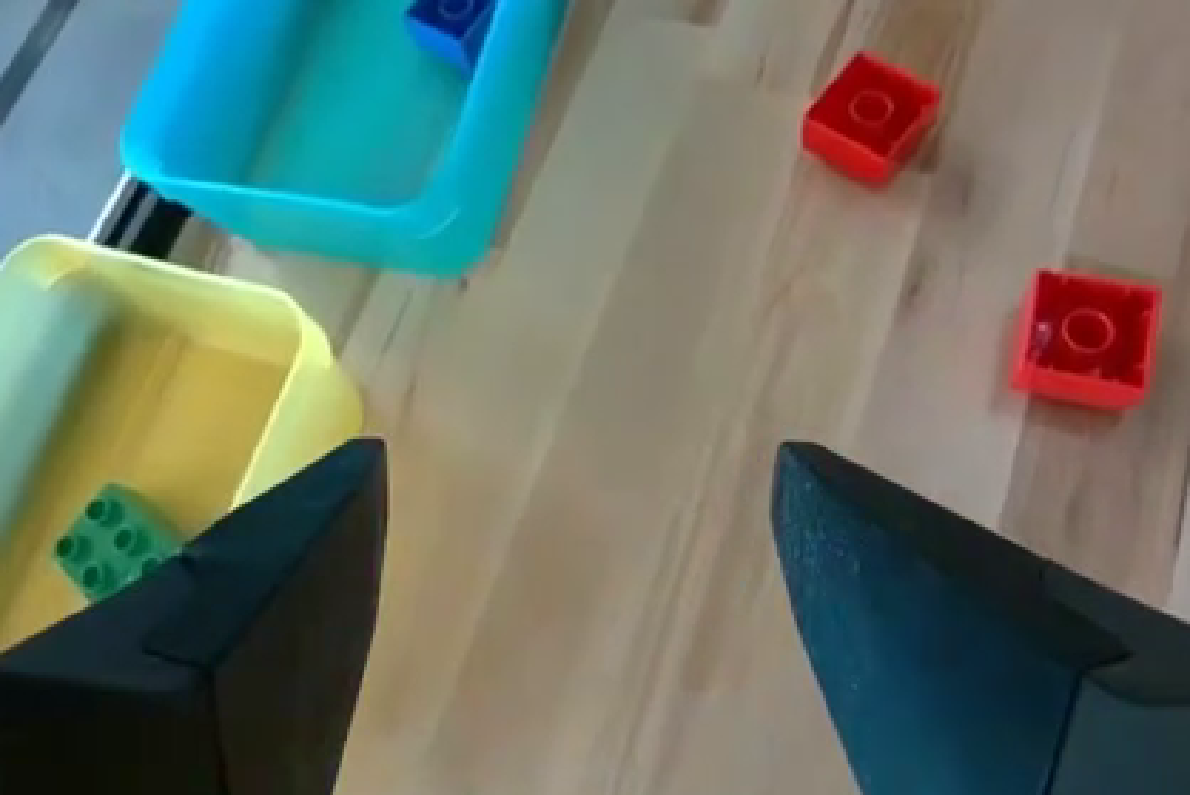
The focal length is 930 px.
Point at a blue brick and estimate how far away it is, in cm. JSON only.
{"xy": [454, 9], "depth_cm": 35.4}
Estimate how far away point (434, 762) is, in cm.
27.9
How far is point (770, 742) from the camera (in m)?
0.26
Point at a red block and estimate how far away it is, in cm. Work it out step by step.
Position in the image: (869, 118)
Endpoints: (838, 170), (901, 68)
Apparent size = √((901 − 838)² + (170 − 68)²) = 120 px
Physical size ≈ 3.8 cm
Distance from the camera = focal length × physical size / apparent size = 930 × 3.8 / 120 = 29.4 cm
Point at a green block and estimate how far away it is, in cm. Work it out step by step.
Position in the image: (118, 542)
Endpoints: (76, 582), (149, 510)
Apparent size = √((149 − 76)² + (582 − 510)²) = 103 px
Physical size ≈ 3.3 cm
Distance from the camera = focal length × physical size / apparent size = 930 × 3.3 / 103 = 29.8 cm
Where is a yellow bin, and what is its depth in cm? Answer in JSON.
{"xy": [143, 374], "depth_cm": 35.6}
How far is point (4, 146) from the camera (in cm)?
171.7
